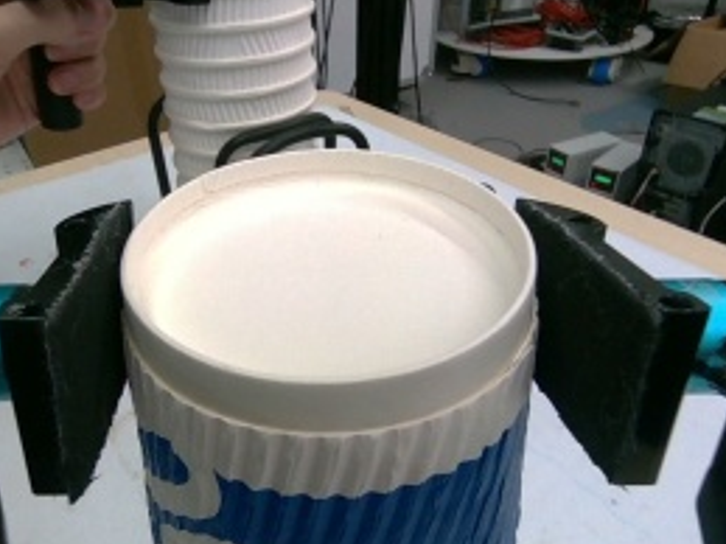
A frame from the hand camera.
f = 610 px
Prompt: Please estimate how far the cup located at (326, 279) lies from the point at (477, 284). Roughly is fine.
Response: 22 millimetres

Prompt: distance from camera to the point at (449, 461)? Roughly is fine.
Response: 78 millimetres

Prompt: From the camera, how far is the cup located at (326, 279)? Roughly is fine.
Response: 91 millimetres

Prompt: Quick one: depth of the point at (74, 466)? Roughly is fine.
Response: 76 millimetres

Prompt: Quick check: how far is the point at (74, 466) from the point at (312, 461)? Roughly is fine.
Response: 32 millimetres

Prompt: I'd like to know the distance between the point at (220, 455) and the point at (449, 461). Roughly is fine.
Response: 29 millimetres

Prompt: Now find how far the point at (320, 531) is from the point at (533, 105). Roughly is fine.
Response: 2661 millimetres

Prompt: Determine whether the point at (533, 105) is located at a distance greater than 1000 millimetres from the camera. Return a boolean.
Response: true

